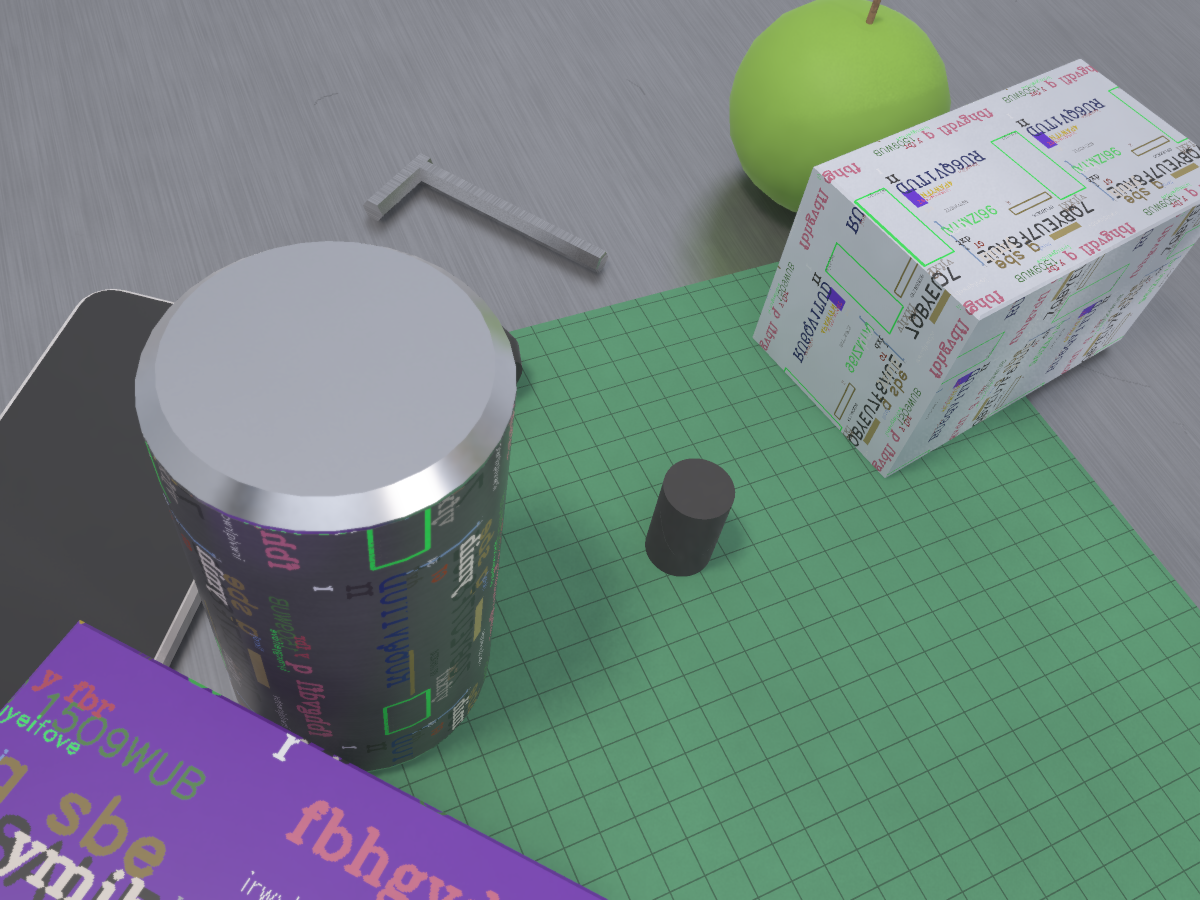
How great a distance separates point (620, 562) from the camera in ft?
1.042

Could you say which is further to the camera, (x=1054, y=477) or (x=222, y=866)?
(x=1054, y=477)

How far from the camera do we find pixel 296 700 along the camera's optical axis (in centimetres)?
23.5

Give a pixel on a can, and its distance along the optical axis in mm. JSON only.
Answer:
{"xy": [338, 486], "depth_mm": 178}

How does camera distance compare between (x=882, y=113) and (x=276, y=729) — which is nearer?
(x=276, y=729)

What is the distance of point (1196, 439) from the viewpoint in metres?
0.377

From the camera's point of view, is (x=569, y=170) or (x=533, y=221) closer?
(x=533, y=221)

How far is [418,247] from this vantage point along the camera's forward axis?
38.4cm

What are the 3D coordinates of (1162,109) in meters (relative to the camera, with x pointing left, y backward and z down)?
(-0.251, -0.491, -0.152)

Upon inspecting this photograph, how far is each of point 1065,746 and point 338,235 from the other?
280 millimetres

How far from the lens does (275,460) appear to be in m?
0.179

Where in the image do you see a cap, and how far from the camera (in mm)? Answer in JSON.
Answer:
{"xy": [689, 516], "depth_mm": 292}

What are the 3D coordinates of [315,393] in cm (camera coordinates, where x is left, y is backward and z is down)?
(4.9, -18.8, -1.0)

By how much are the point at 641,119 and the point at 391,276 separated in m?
0.261

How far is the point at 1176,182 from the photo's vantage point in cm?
33.1

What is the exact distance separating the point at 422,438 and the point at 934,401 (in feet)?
0.599

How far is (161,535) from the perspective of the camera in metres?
0.298

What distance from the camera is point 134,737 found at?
0.641 ft

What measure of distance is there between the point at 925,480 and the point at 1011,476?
0.030 metres
